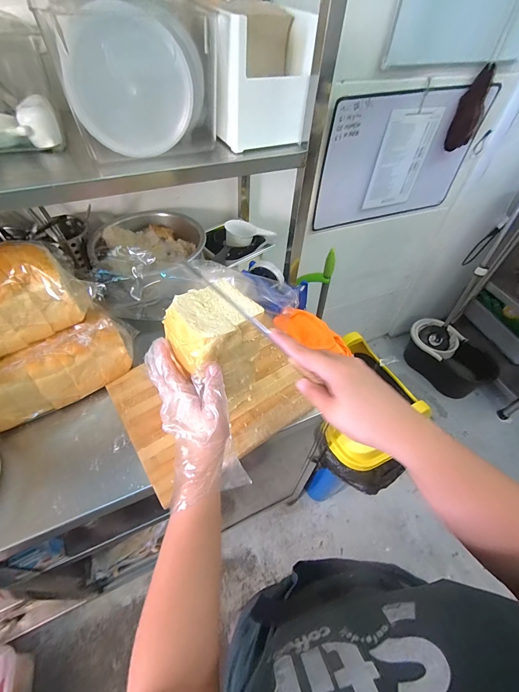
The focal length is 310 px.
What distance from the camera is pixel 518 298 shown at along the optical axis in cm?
138.4

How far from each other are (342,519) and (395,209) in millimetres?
1214

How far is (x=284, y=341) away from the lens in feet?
1.105

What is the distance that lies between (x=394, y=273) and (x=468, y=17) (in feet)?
2.692

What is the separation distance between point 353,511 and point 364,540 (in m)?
0.103

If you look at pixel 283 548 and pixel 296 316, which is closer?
pixel 296 316

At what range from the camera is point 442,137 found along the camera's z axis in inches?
39.15

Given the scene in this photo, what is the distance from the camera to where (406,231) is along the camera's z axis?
1280 mm

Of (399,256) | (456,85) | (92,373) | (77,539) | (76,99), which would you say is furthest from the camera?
(399,256)

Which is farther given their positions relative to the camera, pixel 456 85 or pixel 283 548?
pixel 283 548

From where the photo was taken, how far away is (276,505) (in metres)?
1.273

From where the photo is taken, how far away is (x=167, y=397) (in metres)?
0.416

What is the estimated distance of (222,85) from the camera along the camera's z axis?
446 mm

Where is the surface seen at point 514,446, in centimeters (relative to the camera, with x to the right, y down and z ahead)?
(122.8, 48.5, 151.6)

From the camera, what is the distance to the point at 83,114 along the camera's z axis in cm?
39.3

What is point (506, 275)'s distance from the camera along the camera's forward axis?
137.4 cm

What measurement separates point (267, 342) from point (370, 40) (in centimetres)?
74.5

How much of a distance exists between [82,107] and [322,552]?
57.09 inches

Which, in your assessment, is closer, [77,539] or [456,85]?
[77,539]

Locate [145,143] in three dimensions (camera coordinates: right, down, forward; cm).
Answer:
(-16.3, -29.0, 44.7)

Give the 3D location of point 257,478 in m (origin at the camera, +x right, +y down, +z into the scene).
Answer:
(-0.007, 0.549, 1.308)

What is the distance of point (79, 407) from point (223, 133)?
1.722 feet

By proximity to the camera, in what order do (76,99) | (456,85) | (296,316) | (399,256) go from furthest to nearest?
(399,256)
(456,85)
(296,316)
(76,99)
